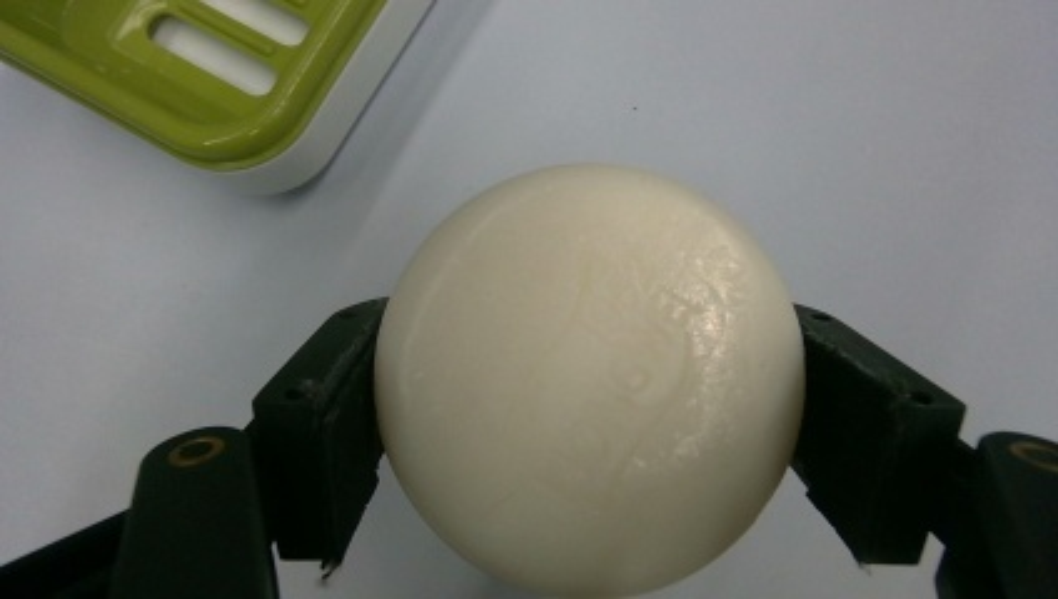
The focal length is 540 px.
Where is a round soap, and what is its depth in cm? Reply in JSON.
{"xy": [590, 363], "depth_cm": 7.3}
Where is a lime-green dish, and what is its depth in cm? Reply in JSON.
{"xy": [83, 43], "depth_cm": 15.1}
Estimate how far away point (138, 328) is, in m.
0.153
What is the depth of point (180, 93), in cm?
15.3
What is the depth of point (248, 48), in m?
0.157
